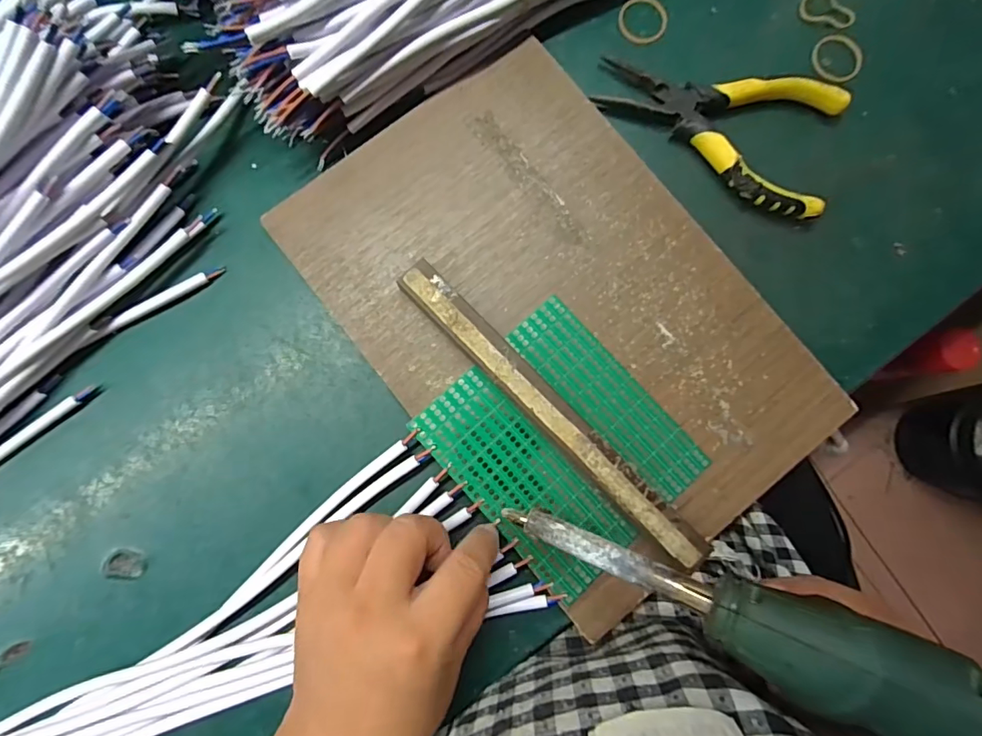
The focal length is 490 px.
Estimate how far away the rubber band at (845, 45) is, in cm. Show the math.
Opposite edges: (810, 58), (863, 58)
True span across the view ≈ 3.4 cm
Span in the image = 863 - 810 = 53 px
Distance from the camera = focal length · true span / span in the image = 490 · 3.4 / 53 = 31.4 cm
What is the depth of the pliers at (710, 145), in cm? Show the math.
Opposite edges: (601, 58), (841, 114)
True span across the view ≈ 14.7 cm
Span in the image = √((841 - 601)² + (114 - 58)²) = 246 px
Distance from the camera = focal length · true span / span in the image = 490 · 14.7 / 246 = 29.3 cm
